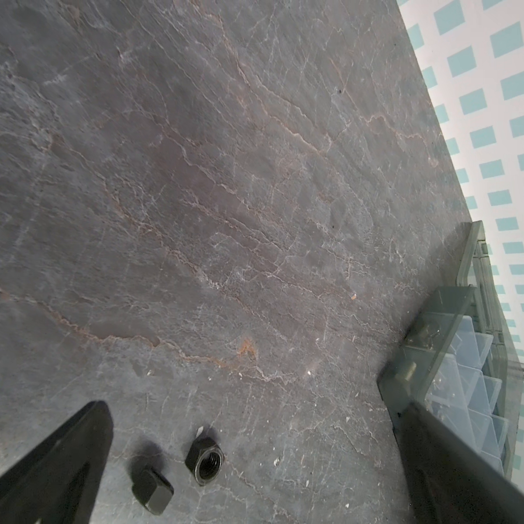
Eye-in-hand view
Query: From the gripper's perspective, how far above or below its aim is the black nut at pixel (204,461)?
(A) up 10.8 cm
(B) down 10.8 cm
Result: (B)
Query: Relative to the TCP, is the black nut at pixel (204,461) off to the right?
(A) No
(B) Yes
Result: (A)
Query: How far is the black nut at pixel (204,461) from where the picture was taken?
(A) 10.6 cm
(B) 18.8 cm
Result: (B)
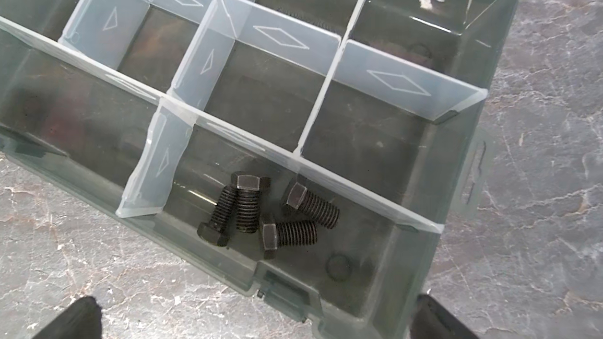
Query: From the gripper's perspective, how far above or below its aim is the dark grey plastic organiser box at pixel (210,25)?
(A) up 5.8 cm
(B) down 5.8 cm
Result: (A)
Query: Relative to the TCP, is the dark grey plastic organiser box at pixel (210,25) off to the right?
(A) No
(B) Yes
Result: (A)
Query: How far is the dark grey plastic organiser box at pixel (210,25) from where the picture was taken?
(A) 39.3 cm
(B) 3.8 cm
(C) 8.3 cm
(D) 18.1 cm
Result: (D)
